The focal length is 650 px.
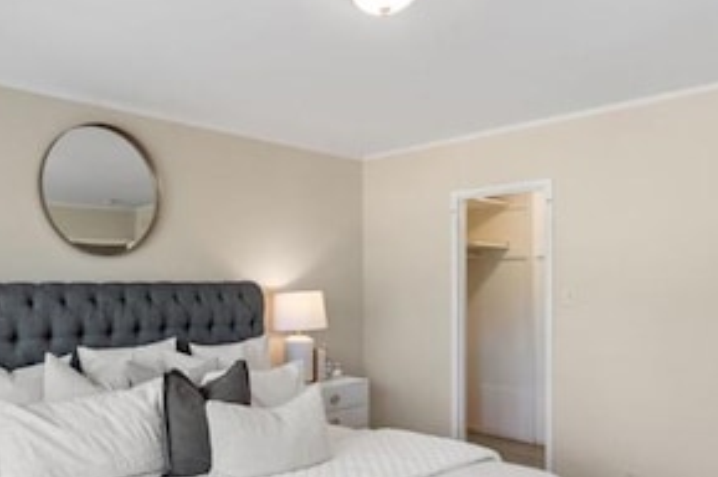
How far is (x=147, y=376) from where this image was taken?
9.48 ft

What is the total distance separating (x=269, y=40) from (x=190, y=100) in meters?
0.94

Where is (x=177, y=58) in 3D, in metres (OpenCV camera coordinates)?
(-0.86, -0.82, 3.02)

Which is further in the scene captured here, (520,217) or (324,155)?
(520,217)

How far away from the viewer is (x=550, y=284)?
4380 mm

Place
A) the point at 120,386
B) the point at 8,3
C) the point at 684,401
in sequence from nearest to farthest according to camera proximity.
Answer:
the point at 8,3 < the point at 120,386 < the point at 684,401

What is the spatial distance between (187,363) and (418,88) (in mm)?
1888

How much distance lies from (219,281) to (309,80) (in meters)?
1.34

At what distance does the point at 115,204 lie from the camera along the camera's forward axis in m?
3.56

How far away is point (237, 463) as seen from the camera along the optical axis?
232cm

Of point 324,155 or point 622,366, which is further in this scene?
point 324,155

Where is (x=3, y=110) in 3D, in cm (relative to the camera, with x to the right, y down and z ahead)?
(-180, -65, 310)

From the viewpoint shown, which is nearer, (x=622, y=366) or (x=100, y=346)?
(x=100, y=346)

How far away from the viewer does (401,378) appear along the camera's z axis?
16.3 feet

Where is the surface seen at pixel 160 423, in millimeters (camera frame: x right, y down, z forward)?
(-813, 755, 2469)

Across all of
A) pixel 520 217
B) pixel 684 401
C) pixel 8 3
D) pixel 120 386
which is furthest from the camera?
pixel 520 217

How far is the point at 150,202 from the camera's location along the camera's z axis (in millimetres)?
3751

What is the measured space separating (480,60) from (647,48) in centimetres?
70

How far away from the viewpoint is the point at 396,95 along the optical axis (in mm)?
3788

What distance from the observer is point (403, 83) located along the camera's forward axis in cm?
359

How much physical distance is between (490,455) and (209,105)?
2413 mm

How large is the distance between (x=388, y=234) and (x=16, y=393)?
3.19 metres

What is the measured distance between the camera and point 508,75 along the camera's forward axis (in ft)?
11.7
